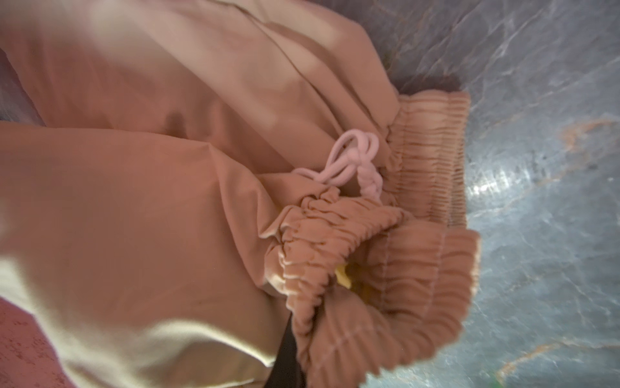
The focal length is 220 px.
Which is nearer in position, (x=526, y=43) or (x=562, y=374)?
(x=526, y=43)

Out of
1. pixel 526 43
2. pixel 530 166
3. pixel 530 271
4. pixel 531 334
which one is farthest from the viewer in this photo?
pixel 531 334

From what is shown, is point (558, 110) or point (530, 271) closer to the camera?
point (558, 110)

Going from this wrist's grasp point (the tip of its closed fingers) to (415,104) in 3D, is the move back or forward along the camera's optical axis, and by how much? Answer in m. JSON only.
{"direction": "forward", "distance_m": 0.032}

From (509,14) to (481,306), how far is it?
0.187m

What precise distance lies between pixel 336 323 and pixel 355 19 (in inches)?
5.55

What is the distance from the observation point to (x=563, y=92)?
106 millimetres

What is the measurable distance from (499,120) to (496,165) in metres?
0.025

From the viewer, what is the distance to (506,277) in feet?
0.517

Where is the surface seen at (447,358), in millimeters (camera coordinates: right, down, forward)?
(141, 158, 217)

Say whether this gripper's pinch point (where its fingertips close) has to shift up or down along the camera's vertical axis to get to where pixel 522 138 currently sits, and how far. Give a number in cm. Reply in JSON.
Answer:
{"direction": "up", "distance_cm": 7.6}

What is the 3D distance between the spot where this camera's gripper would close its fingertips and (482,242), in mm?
139

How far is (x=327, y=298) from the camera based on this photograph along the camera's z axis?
2.93 inches

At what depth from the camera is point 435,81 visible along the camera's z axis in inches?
4.82

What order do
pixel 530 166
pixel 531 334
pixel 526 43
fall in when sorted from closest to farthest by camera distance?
1. pixel 526 43
2. pixel 530 166
3. pixel 531 334

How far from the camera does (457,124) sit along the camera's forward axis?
0.121 metres

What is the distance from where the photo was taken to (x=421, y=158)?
0.421 feet

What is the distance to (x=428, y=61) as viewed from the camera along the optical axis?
4.73 inches

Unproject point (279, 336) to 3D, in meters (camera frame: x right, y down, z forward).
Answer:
(-0.016, 0.081, 0.128)

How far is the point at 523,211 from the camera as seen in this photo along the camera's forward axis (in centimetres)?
13.4

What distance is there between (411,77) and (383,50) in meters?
0.022

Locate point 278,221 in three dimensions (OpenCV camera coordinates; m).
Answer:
(-0.014, 0.015, 0.108)

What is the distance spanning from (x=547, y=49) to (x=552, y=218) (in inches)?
3.51

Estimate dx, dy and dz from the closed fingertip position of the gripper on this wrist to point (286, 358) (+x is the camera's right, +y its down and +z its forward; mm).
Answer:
(-5, -4, -31)

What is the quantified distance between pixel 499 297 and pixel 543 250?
0.049m

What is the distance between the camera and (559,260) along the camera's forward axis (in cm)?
13.9

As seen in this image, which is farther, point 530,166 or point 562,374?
point 562,374
